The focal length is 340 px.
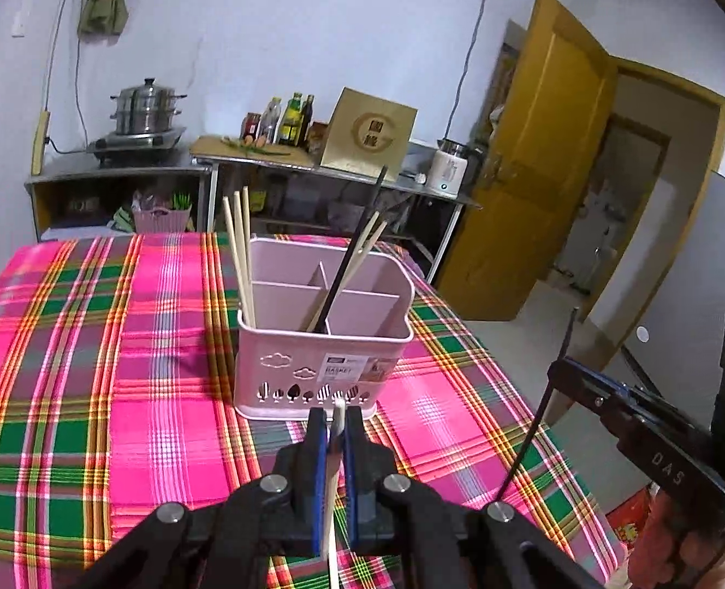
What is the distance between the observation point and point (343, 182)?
1516mm

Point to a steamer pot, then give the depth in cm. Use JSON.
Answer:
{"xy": [147, 108], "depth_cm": 88.3}

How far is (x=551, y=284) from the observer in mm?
3246

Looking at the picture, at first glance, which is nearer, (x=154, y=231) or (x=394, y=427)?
(x=394, y=427)

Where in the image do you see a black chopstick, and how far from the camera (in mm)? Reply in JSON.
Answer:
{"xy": [344, 266], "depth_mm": 268}

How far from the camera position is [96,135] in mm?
1044

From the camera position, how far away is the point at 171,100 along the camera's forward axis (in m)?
0.949

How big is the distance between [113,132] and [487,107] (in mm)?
1820

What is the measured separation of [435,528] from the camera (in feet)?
0.191

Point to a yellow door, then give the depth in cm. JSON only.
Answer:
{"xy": [545, 162], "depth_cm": 147.8}

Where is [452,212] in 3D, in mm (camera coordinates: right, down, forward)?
(400, -365, 1420)

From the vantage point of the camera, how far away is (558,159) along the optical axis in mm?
1488

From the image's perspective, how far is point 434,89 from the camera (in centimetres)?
147.3

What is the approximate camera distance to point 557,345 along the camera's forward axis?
2143 mm

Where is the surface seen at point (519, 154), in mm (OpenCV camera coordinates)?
(763, -689, 1398)

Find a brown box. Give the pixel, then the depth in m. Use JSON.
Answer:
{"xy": [370, 135], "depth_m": 1.113}

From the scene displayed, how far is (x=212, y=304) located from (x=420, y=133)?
1558 millimetres

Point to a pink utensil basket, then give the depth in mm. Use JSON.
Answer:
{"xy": [324, 375], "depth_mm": 282}

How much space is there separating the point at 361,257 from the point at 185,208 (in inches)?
40.98

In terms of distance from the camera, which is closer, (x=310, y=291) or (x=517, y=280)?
(x=310, y=291)

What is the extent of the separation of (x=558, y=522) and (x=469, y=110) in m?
1.870

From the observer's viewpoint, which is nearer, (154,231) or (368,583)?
(368,583)
